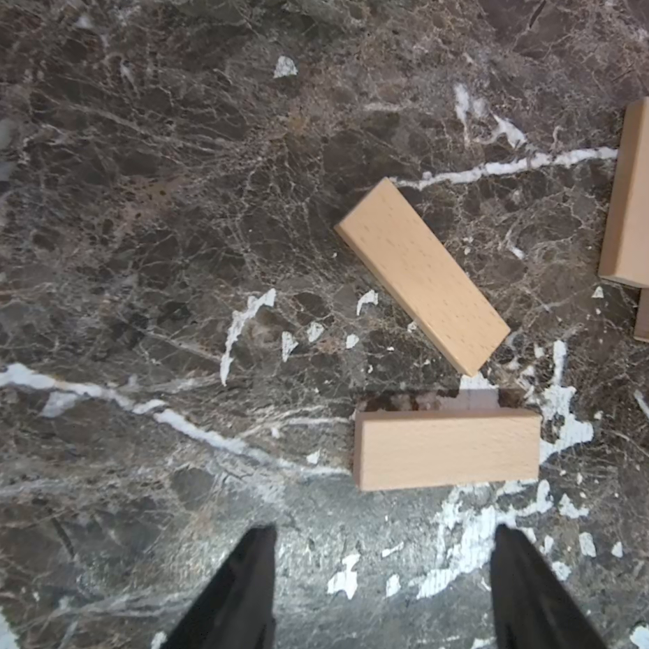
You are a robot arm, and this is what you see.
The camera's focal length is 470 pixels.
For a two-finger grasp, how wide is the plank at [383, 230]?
approximately 3.1 cm
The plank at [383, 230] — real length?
approximately 8.9 cm
